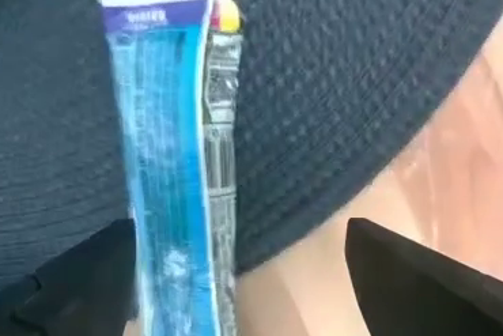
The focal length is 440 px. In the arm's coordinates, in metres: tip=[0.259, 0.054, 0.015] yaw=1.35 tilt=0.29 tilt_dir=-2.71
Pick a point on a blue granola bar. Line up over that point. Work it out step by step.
Blue granola bar: pixel (169, 191)
Spot straight below the gripper: (249, 208)
Gap right in the picture ≈ -0.019 m
Gap up in the picture ≈ 0.009 m
Picture right, in the arm's axes = (cos(yaw), sin(yaw)) = (cos(1.35), sin(1.35)) = (0.219, 0.976)
Picture up, in the arm's axes = (-sin(yaw), cos(yaw)) = (-0.976, 0.219)
Move = gap right * picture right + gap up * picture up = -0.019 * (0.219, 0.976) + 0.009 * (-0.976, 0.219) = (-0.013, -0.017) m
New position = tip + move = (0.259, 0.054) + (-0.013, -0.017) = (0.246, 0.037) m
Distance to move = sqrt((-0.013)^2 + (-0.017)^2) = 0.021 m
Already lined up (within 0.02 m)? 0.021 >= 0.02, so no
